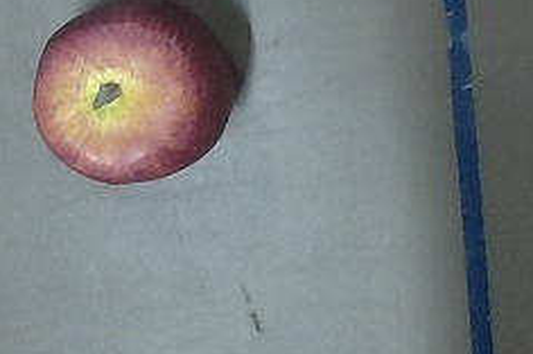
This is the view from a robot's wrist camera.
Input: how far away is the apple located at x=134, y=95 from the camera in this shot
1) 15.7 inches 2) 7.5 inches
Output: 1) 15.7 inches
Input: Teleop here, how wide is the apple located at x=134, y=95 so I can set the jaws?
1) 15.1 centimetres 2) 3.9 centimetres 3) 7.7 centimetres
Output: 3) 7.7 centimetres
